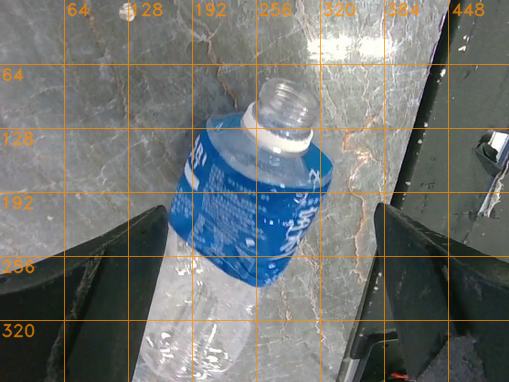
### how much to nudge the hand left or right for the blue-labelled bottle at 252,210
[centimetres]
0.8 centimeters left

